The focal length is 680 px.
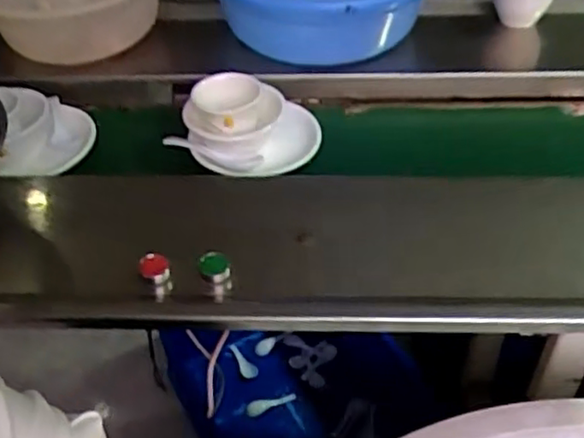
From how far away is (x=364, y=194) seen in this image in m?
0.659

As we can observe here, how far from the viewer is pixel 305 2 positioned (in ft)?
2.522

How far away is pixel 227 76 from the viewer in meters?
0.766

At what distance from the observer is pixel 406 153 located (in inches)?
33.40

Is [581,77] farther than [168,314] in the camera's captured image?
Yes

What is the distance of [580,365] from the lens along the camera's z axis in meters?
0.826

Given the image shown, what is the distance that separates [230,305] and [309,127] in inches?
10.80

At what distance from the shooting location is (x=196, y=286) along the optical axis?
593mm

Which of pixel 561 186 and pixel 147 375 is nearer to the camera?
pixel 561 186

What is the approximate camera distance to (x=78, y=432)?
13.03 inches

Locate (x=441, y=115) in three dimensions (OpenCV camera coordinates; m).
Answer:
(0.182, -0.126, 0.827)

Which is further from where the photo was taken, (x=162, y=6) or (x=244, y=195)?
(x=162, y=6)

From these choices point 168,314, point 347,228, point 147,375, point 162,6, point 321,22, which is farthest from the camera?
point 147,375

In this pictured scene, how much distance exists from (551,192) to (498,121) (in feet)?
0.633

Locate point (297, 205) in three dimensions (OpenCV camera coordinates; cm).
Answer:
(0.5, -1.3, 64.1)

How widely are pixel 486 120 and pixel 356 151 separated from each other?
16.2cm

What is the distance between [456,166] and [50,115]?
49.6 cm

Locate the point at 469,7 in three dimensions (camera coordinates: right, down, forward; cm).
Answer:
(24.7, -29.4, 94.4)

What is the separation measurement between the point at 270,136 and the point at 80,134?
9.02 inches

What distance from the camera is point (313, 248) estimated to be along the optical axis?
0.613 m

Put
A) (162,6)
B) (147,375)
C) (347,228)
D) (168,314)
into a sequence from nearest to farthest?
(168,314), (347,228), (162,6), (147,375)

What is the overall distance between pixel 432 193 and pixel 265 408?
95.6 cm

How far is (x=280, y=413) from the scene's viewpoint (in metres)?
1.471
